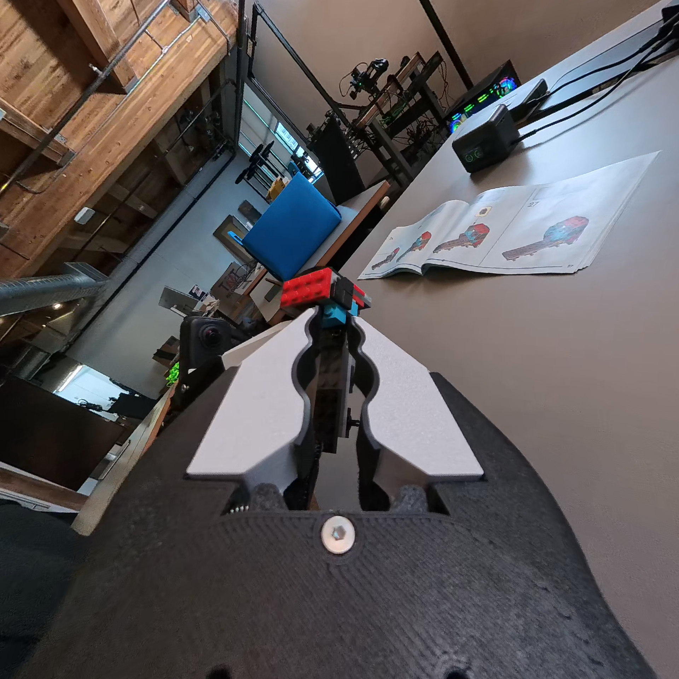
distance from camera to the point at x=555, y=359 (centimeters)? About 19.6 centimeters from the camera.
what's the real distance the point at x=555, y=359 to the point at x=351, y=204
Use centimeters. Looks like 135.6 centimeters.
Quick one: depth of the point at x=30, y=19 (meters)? About 2.476 meters from the camera.
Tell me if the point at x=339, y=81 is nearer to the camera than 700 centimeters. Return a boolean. True
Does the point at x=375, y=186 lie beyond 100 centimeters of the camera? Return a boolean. True
